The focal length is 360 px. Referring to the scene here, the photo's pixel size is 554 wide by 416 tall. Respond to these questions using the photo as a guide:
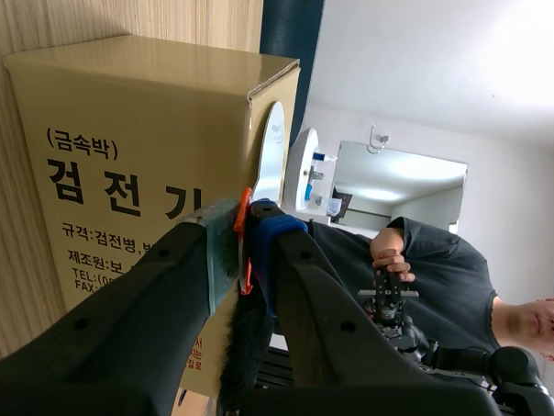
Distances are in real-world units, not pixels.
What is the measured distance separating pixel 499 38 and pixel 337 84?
40.23 inches

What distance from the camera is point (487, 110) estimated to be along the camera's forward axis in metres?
2.19

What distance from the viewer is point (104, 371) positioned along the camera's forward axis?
0.06 metres

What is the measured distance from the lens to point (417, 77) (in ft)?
6.73

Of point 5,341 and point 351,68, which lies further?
point 351,68

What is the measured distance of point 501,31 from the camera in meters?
1.51

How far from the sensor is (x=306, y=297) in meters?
0.07

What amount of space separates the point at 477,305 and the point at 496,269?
1752mm

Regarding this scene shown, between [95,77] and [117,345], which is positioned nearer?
[117,345]

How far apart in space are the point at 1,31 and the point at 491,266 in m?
2.88

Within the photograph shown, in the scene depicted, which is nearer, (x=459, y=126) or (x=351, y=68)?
(x=351, y=68)

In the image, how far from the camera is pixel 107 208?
165mm

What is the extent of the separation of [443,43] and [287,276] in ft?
6.47

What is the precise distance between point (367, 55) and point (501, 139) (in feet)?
4.21

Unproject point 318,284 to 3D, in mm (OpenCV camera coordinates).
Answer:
(9, 16, 78)

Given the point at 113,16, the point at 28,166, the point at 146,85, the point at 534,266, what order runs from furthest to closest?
the point at 534,266, the point at 113,16, the point at 28,166, the point at 146,85

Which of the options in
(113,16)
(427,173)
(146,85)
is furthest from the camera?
(427,173)

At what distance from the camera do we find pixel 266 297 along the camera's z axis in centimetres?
10.6

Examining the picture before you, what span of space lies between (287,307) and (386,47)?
2048 millimetres

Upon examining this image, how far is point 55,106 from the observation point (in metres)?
0.14

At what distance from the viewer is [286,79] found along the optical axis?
0.17 metres

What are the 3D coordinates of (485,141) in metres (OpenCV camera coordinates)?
(1.508, -0.477, 2.554)

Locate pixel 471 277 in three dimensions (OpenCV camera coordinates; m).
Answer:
(0.569, 0.204, 1.038)
